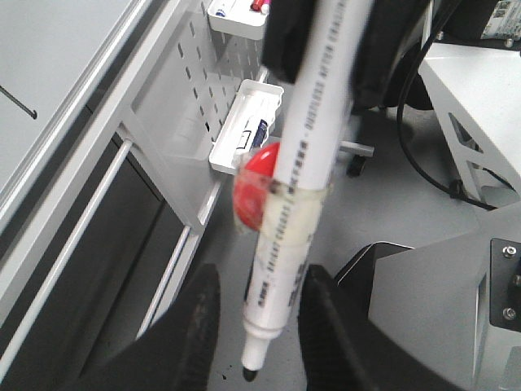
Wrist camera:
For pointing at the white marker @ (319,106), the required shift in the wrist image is up.
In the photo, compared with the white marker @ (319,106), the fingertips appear lower.
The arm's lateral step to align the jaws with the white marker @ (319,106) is 1.2 cm right.
